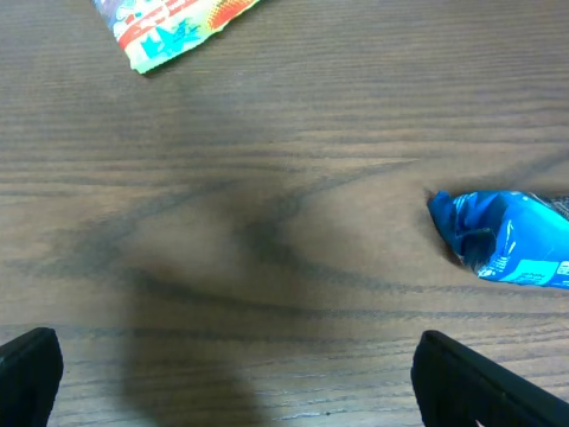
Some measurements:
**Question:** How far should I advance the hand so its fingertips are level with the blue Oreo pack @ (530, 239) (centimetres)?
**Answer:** about 7.3 centimetres

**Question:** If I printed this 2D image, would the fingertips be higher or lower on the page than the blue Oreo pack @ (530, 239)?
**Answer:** lower

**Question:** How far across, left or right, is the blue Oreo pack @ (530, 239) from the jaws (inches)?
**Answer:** 5.1 inches right

